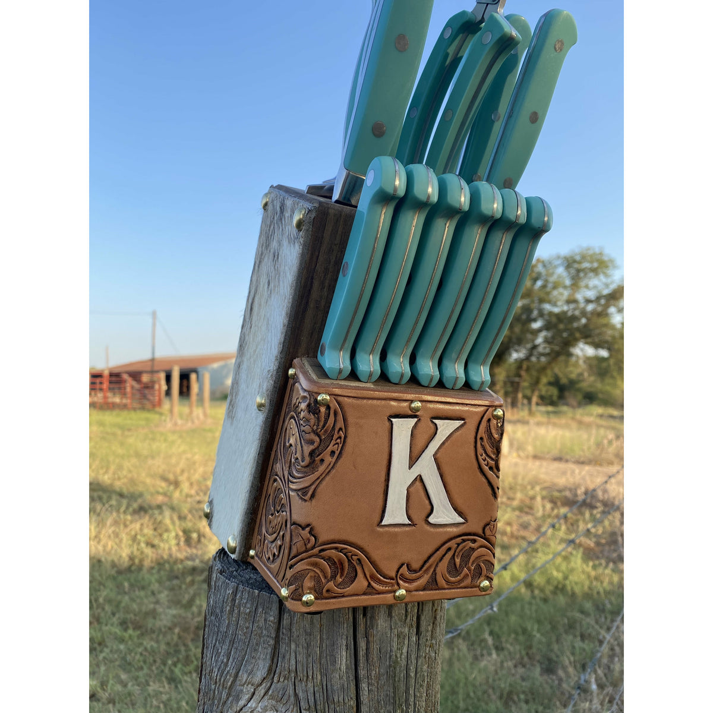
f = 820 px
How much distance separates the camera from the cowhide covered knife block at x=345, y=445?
43.9 cm.
